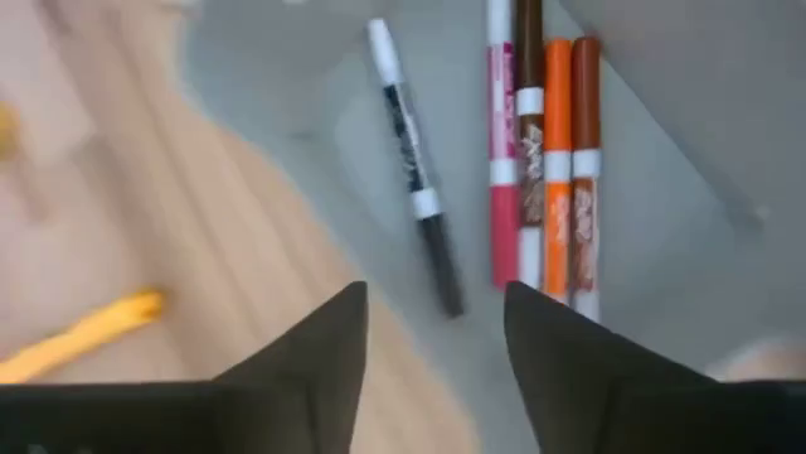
Does reaching the pink marker at (505, 164) mean moving the hand left or right?
Answer:
Right
Looking at the gripper, is the brown marker at (529, 150) off to its left or its right?
Answer:
Right
how far r the fingers from the black-and-white marker at (412, 177)
In centimetres, please.
Answer:
~8.4cm
How far must the end effector move forward until its tips are level with the brown marker at (529, 150) (centimetres)?
Answer:
~7.5cm
tcp to the pink marker at (505, 164) along the approach axis, how far
In centimetres, please.
Answer:
~7.4cm
